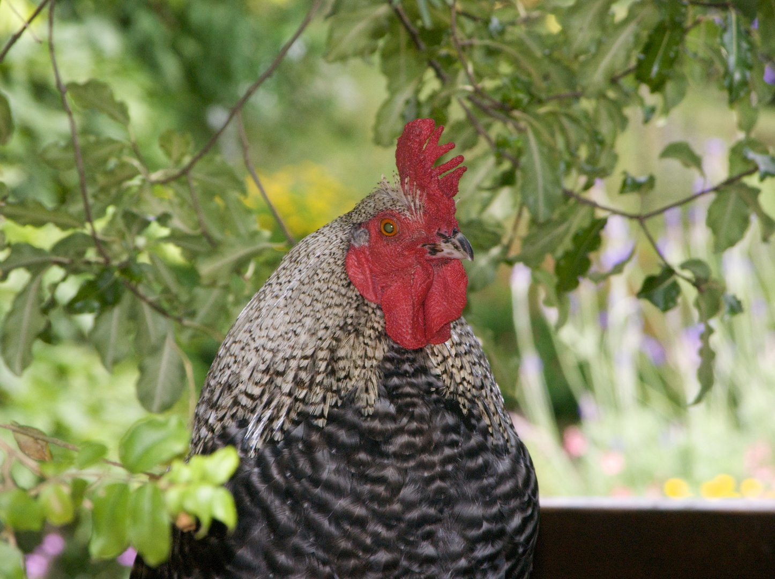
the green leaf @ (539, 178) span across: 0.028 meters
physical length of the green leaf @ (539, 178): 0.068 meters
